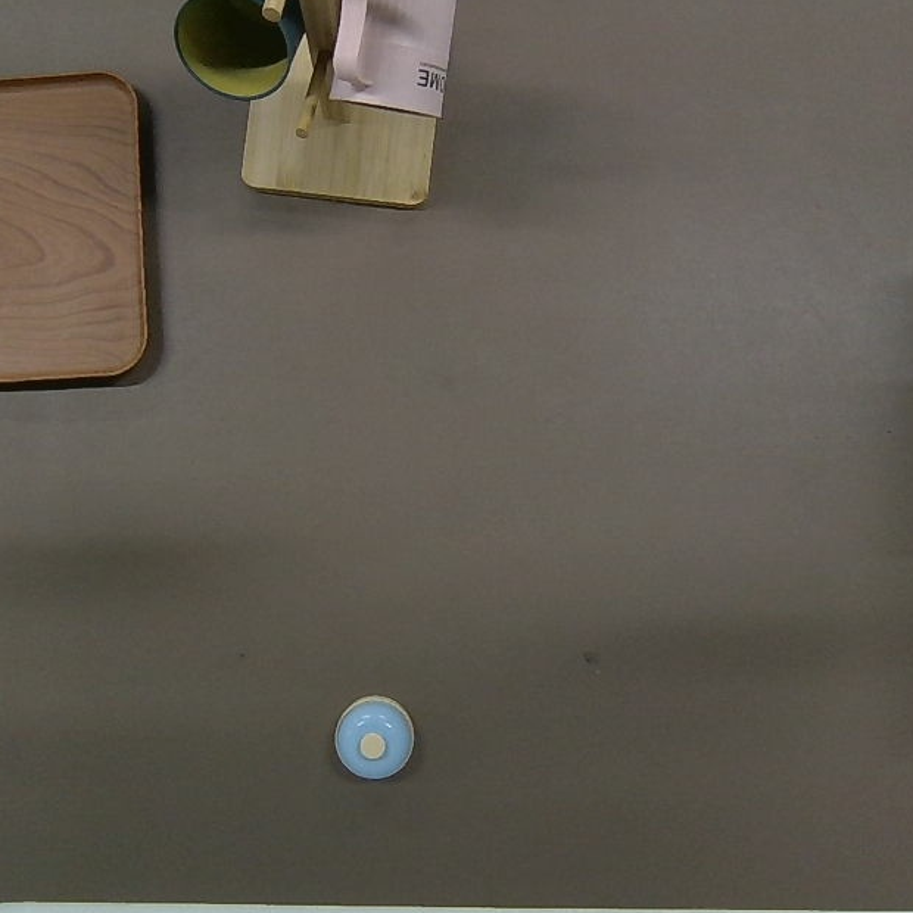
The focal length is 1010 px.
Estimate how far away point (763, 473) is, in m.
0.849
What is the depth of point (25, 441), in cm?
84.8
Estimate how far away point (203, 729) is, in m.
0.836
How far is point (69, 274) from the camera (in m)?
0.854
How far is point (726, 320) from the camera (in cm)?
86.5
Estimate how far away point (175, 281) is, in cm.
86.5
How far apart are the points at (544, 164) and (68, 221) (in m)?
0.411
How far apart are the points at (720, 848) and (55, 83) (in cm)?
85.4
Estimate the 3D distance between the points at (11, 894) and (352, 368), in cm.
50.9
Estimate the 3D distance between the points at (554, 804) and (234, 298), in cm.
50.0
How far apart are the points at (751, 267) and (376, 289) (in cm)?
32.5
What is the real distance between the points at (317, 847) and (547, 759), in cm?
20.1
